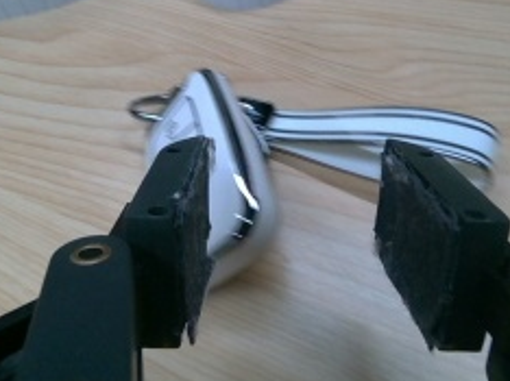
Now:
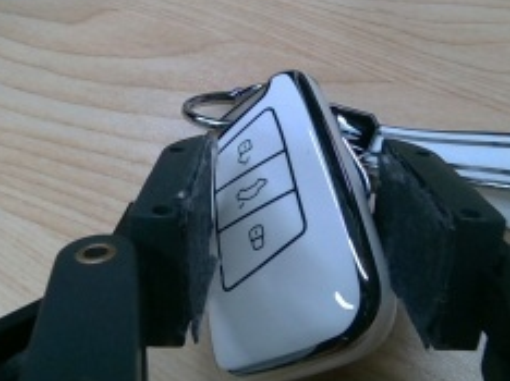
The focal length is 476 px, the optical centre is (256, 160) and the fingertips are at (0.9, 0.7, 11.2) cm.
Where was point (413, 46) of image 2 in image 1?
[311, 54]
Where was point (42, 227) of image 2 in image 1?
[18, 193]
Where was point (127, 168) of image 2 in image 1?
[87, 148]
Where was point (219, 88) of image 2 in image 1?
[160, 88]
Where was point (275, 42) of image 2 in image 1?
[206, 53]
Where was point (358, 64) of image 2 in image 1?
[269, 67]
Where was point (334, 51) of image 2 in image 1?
[251, 58]
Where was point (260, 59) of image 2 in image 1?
[193, 66]
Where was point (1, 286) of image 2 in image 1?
out of view
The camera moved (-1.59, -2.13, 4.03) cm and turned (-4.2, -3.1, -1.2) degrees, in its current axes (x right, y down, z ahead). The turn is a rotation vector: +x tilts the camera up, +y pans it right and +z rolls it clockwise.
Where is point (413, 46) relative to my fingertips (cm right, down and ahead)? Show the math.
In image 1: (311, 54)
Lens distortion: small
With the camera's turn undone = (311, 54) rotated by (4.2, 3.1, 1.2) degrees = (341, 17)
Shift in x = 341 − 413 = -72 px
Pixels from centre = 341 − 256 = 85 px
Depth = (focal length × move right − pixels from centre × move ahead) / shift = (476 × (-1.59) − 85 × 4.03) / (-72) = (-756.84 − 342.55) / (-72) = -1099.39 / (-72) = 15.3 cm
Right of the camera = (x − centre x) × depth / focal length = (413 − 256) × 15.3 / 476 = 5.0 cm
Down from the camera = (y − centre y) × depth / focal length = (46 − 160) × 15.3 / 476 = -3.7 cm
From the fingertips = (right, down, depth) − fingertips = (5.0, -3.7, 15.3) − (0.9, 0.7, 11.2) = (4.1, -4.4, 4.1) cm
Between the fingers? no
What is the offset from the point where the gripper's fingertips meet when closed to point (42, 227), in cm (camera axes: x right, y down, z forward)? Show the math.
In image 1: (18, 193)
Lens distortion: small
With the camera's turn undone = (18, 193) rotated by (4.2, 3.1, 1.2) degrees = (50, 153)
Shift in y = 153 − 227 = -74 px
Pixels from centre = 153 − 160 = -7 px
Depth = (focal length × move down − pixels from centre × move ahead) / shift = (476 × (-2.13) − (-7) × 4.03) / (-74) = (-1013.88 − (-28.21)) / (-74) = -985.67 / (-74) = 13.3 cm
Right of the camera = (x − centre x) × depth / focal length = (42 − 256) × 13.3 / 476 = -6.0 cm
Down from the camera = (y − centre y) × depth / focal length = (227 − 160) × 13.3 / 476 = 1.9 cm
From the fingertips = (right, down, depth) − fingertips = (-6.0, 1.9, 13.3) − (0.9, 0.7, 11.2) = (-6.9, 1.2, 2.1) cm
Between the fingers? no
